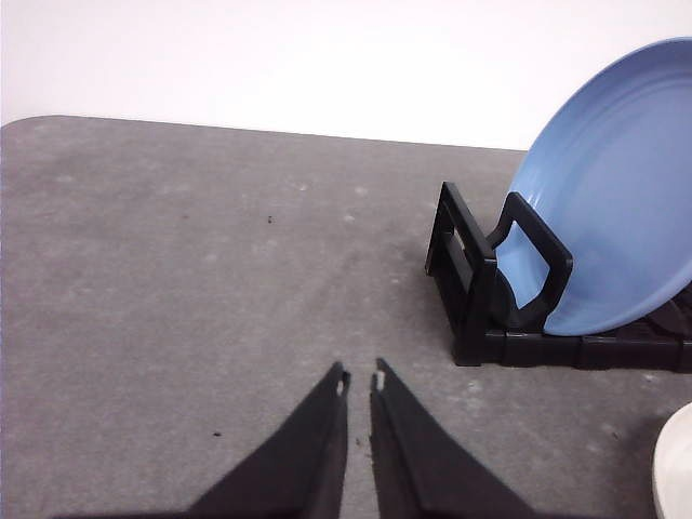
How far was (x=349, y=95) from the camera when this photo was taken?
2.279 ft

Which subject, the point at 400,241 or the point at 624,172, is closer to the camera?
the point at 624,172

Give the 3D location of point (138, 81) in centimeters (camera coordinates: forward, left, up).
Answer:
(67.7, 30.3, 24.3)

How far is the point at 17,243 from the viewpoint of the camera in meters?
0.390

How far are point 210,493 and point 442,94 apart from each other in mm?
694

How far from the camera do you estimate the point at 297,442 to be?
0.085 meters

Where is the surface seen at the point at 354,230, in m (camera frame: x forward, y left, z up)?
(0.465, 0.006, 0.027)

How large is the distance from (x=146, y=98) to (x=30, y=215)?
12.46 inches

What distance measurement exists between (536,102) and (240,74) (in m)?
0.420

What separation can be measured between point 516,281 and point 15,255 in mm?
379

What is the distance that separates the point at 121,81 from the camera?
26.61 inches

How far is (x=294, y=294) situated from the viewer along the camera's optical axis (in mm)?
365

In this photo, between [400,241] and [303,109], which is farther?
[303,109]

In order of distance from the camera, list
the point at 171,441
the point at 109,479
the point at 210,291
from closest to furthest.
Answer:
the point at 109,479 < the point at 171,441 < the point at 210,291

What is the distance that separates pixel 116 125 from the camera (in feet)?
2.192

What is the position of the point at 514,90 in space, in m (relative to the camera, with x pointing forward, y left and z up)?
(0.698, -0.218, 0.239)

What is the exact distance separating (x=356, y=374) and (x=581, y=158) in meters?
0.245

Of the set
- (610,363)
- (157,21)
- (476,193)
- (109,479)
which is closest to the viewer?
(109,479)

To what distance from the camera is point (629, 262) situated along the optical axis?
0.999 ft

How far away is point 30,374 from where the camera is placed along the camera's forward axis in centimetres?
27.5

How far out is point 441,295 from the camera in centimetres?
38.3

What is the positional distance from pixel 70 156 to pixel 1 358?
1.135 ft

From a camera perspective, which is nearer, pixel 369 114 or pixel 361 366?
pixel 361 366
